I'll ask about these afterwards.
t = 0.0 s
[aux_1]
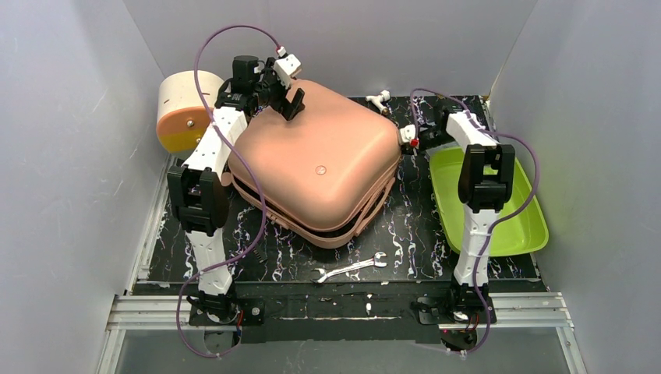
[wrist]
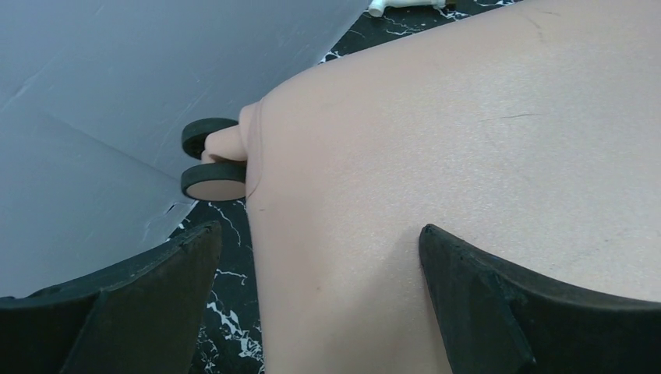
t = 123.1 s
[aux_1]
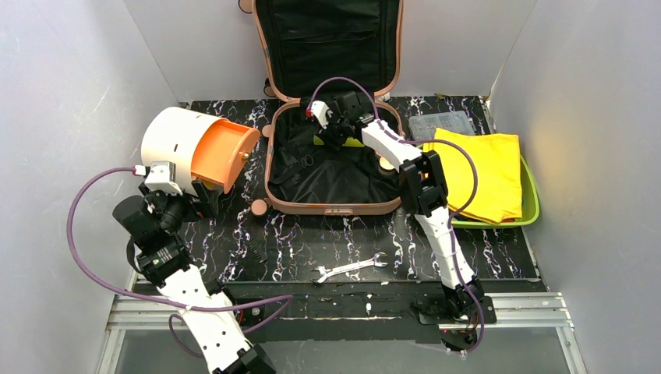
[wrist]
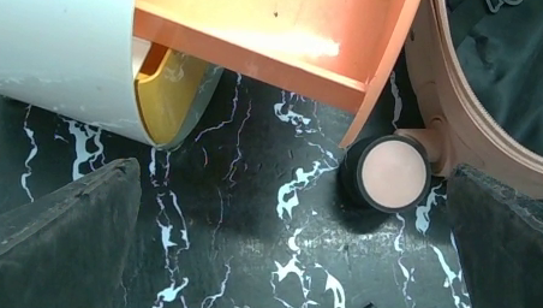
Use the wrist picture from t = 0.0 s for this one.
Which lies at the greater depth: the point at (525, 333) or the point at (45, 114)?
point at (45, 114)
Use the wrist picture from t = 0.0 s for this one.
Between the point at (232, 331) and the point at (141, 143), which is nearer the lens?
point at (141, 143)
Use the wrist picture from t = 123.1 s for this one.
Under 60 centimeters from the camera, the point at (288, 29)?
yes
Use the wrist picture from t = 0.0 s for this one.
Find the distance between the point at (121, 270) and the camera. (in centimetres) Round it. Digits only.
9
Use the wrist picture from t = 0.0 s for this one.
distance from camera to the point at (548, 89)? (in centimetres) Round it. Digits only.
14
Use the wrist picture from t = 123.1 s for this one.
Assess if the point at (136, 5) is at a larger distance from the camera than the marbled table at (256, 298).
no
